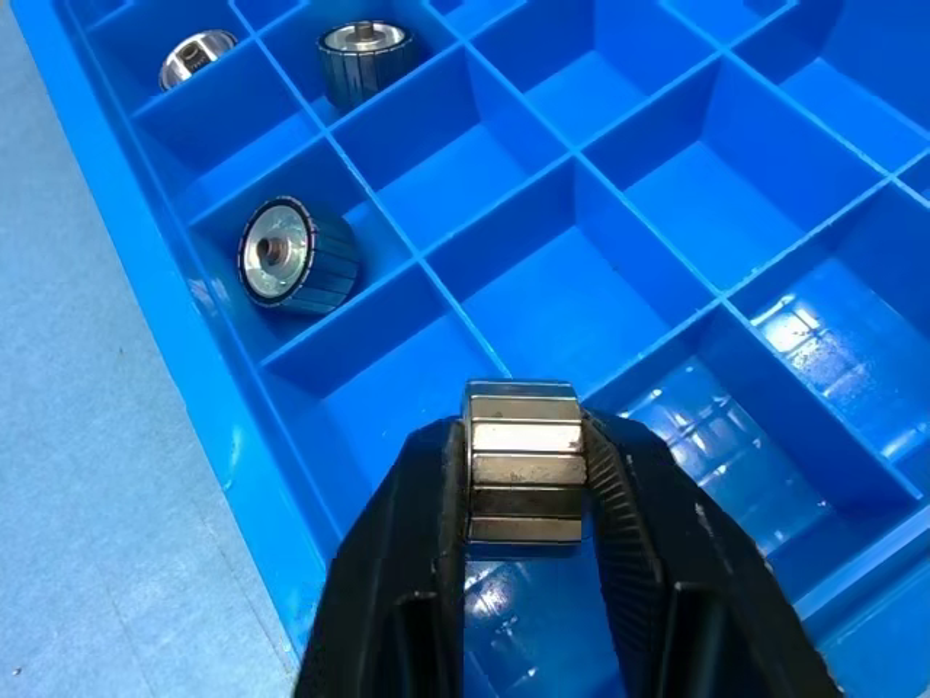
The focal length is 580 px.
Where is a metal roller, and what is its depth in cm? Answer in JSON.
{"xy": [298, 258], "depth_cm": 16.1}
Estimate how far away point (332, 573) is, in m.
0.066
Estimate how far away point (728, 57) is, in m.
0.149
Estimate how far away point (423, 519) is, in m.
0.069
